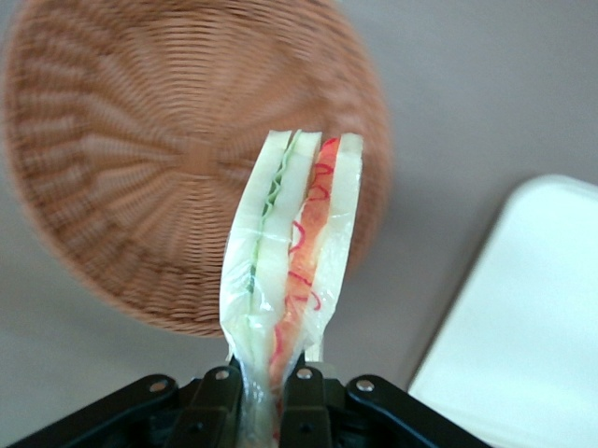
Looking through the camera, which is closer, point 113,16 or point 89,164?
point 113,16

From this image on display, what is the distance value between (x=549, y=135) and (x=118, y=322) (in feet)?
1.437

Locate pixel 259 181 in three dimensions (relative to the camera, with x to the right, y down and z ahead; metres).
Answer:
(-0.018, -0.020, 0.151)

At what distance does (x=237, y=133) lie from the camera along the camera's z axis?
0.292 meters

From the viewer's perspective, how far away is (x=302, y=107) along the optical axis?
28.0 centimetres

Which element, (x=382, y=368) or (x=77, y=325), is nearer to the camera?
(x=382, y=368)

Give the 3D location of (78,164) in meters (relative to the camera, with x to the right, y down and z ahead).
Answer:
(-0.193, -0.056, 0.312)

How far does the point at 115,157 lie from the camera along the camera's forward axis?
1.023ft

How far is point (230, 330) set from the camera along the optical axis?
12.4 centimetres

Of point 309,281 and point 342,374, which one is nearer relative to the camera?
point 309,281

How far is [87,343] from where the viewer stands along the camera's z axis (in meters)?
0.399

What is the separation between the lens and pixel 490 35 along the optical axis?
0.861ft

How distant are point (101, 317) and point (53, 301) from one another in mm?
54

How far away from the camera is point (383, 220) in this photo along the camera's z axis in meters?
0.316

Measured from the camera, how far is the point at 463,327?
33.7 centimetres

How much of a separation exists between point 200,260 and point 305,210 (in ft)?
0.713

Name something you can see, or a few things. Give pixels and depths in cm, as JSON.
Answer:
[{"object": "basket", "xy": [122, 178], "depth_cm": 31.7}]

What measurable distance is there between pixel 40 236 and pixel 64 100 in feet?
0.369
